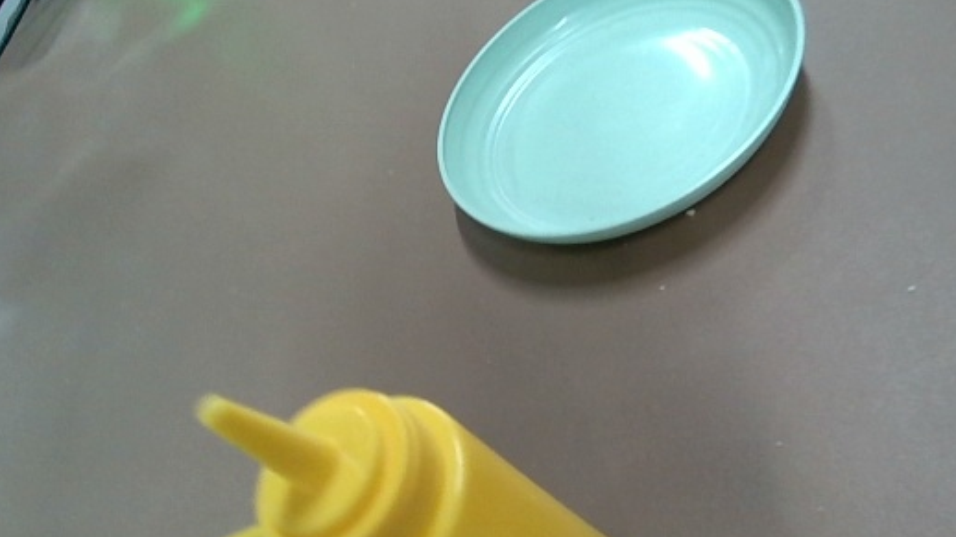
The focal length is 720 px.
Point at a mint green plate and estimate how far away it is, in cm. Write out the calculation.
Location: (643, 80)
Edge pixels: (446, 185), (799, 8)
Apparent size = √((799 − 446)² + (185 − 8)²) = 395 px
Physical size ≈ 19.5 cm
Depth = focal length × physical size / apparent size = 720 × 19.5 / 395 = 35.5 cm
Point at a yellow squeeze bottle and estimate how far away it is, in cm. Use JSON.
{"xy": [395, 515], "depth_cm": 13.3}
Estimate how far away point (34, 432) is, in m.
0.461
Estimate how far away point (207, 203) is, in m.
0.514
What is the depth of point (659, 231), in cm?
33.7
